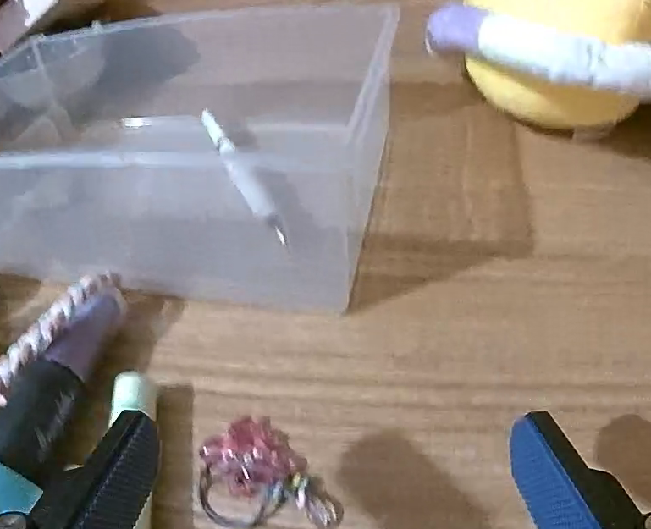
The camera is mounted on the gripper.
The spot at x=430, y=296 appears at a camera distance of 21 centimetres.
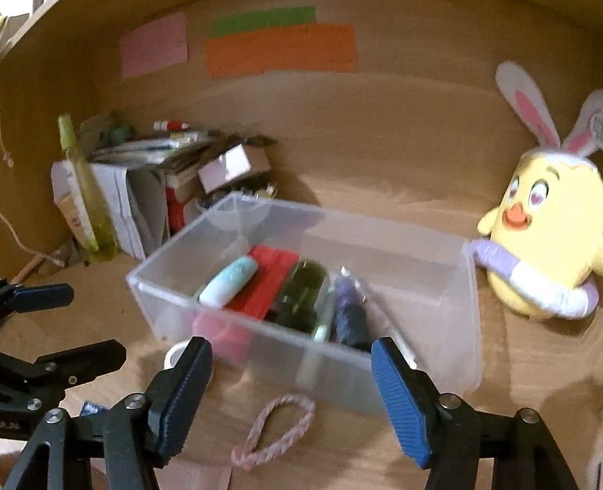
The spot at x=159, y=167 appears at a camera distance of 33 centimetres.
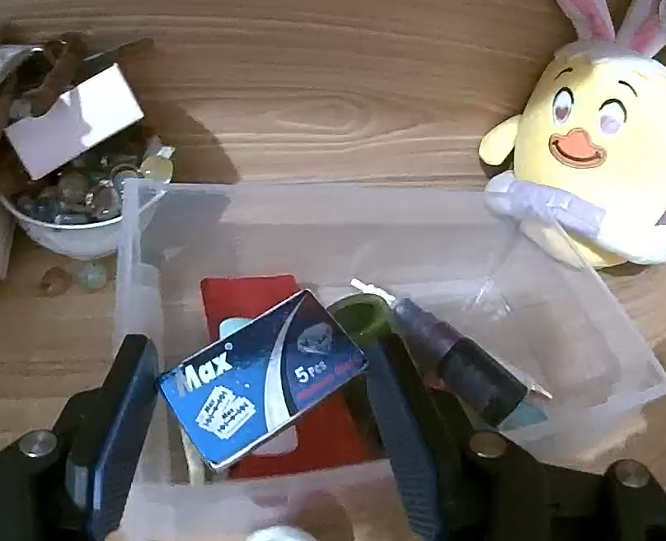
The spot at x=172, y=59 appears at a camera distance of 30 centimetres.
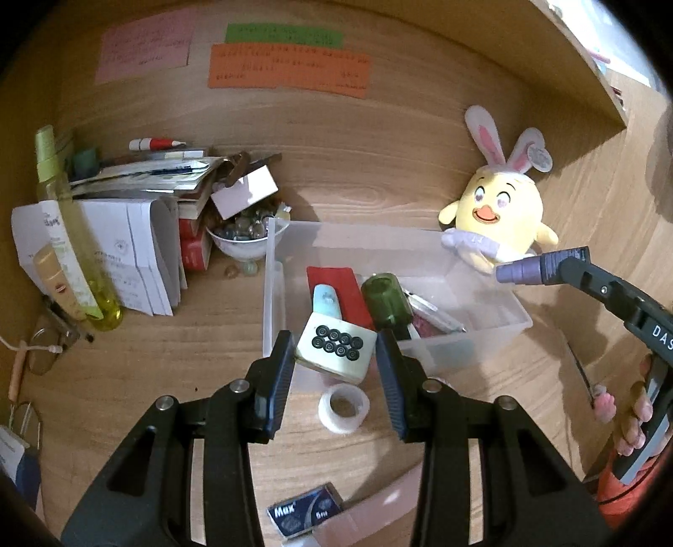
The spot at x=233, y=111 appears at a camera distance of 26 centimetres.
